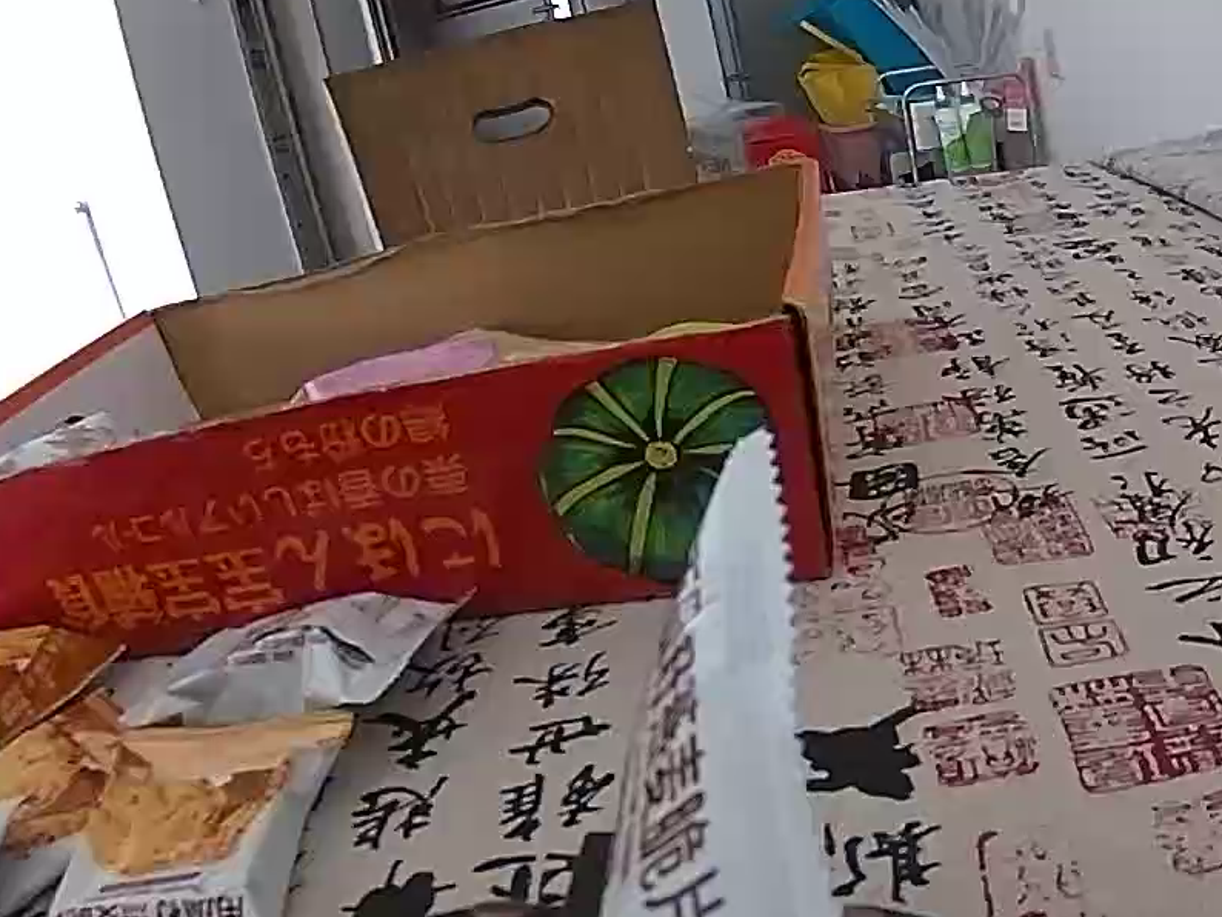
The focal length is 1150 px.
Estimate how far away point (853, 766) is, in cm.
21.9
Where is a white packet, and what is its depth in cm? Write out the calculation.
Position in the image: (342, 651)
Edge pixels: (280, 613), (305, 712)
Span in the image = sqrt((305 - 280)^2 + (712 - 613)^2) = 102 px
Real span ≈ 2.4 cm
Depth = focal length * real span / span in the image = 1150 * 2.4 / 102 = 27.1 cm
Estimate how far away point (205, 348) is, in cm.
50.8
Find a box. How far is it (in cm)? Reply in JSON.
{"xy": [520, 485], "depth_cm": 27.7}
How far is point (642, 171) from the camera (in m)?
1.233
